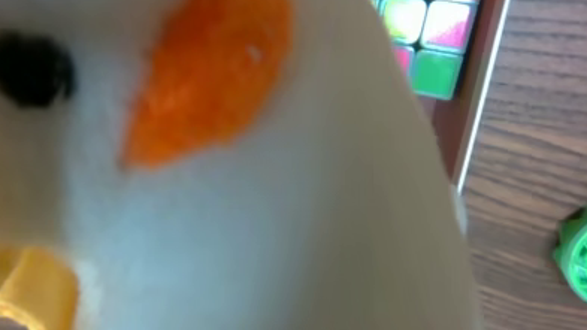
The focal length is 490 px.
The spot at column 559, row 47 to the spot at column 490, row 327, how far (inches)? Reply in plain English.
About 6.1 inches.
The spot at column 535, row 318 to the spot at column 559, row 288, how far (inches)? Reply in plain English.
About 0.8 inches.
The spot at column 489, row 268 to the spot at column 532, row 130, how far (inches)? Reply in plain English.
About 3.1 inches.
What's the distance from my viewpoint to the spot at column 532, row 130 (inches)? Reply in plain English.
10.4 inches or so.
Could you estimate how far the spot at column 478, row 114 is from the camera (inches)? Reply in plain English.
Somewhere near 7.6 inches.
